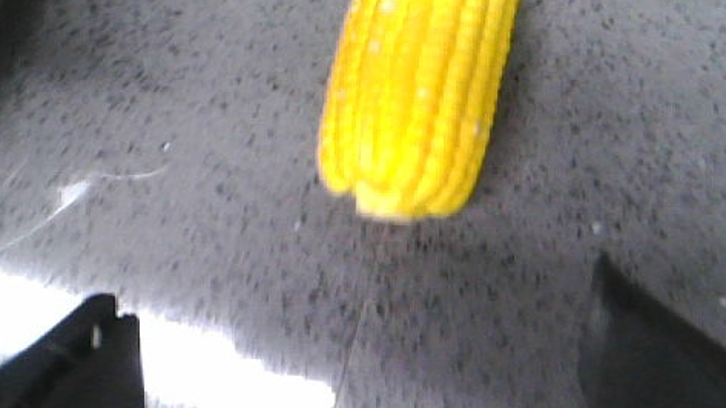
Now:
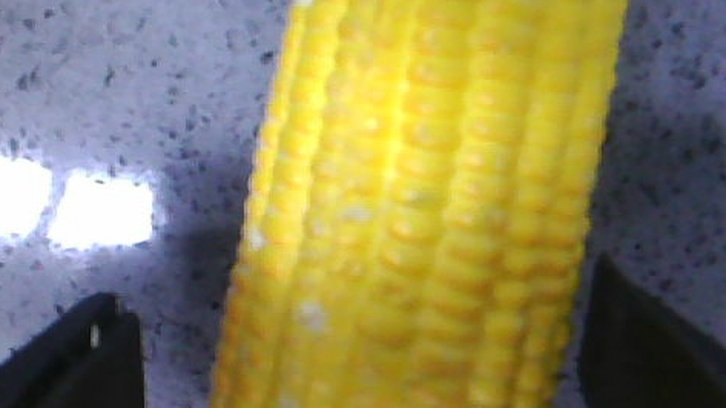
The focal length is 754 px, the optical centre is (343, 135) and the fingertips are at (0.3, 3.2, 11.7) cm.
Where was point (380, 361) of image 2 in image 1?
[417, 21]
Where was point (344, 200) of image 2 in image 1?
out of view
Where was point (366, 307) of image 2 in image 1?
out of view
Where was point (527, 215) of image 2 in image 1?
out of view
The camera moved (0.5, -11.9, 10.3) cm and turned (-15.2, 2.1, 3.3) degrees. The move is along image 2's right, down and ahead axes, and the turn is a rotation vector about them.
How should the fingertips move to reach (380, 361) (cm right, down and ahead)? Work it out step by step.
Match in image 1: (417, 21)
Lens distortion: small
With the camera's turn undone = (417, 21) rotated by (15.2, -2.1, -3.3) degrees = (381, -200)
Shift in y = -200 - 361 = -561 px
Pixels from centre = -200 - 135 = -335 px
Depth = (focal length × move down - pixels from centre × move ahead) / shift = (754 × (-11.9) - (-335) × 10.3) / (-561) = (-8972.6 - (-3450.5)) / (-561) = -5522.1 / (-561) = 9.8 cm
Right of the camera = (x - centre x) × depth / focal length = (380 - 343) × 9.8 / 754 = 0.5 cm
Down from the camera = (y - centre y) × depth / focal length = (361 - 135) × 9.8 / 754 = 2.9 cm
From the fingertips = (right, down, depth) - fingertips = (0.5, 2.9, 9.8) - (0.3, 3.2, 11.7) = (0.2, -0.3, -1.9) cm
Between the fingers? yes
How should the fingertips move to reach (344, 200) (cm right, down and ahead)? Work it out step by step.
Match in image 1: out of view, so can't triangulate
Estimated depth ≈ 9.8 cm
Right of the camera = (x - centre x) × depth / focal length = (344 - 343) × 9.8 / 754 = 0.0 cm
Down from the camera = (y - centre y) × depth / focal length = (200 - 135) × 9.8 / 754 = 0.8 cm
From the fingertips = (right, down, depth) - fingertips = (0.0, 0.8, 9.8) - (0.3, 3.2, 11.7) = (-0.3, -2.4, -1.9) cm
Between the fingers? no
